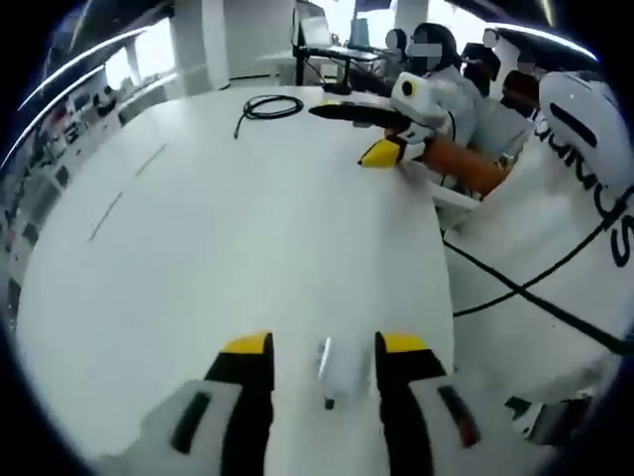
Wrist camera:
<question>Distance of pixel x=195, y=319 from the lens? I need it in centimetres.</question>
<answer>around 16.8 centimetres</answer>
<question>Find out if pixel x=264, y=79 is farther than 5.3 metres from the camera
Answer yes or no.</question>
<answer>no</answer>
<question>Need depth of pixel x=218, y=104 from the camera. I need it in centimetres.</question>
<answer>around 53.0 centimetres</answer>
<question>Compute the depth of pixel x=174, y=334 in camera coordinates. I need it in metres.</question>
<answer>around 0.155 metres</answer>
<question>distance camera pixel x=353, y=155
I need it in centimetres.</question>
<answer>around 33.9 centimetres</answer>
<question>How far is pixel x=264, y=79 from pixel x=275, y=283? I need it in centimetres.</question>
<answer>around 486.1 centimetres</answer>
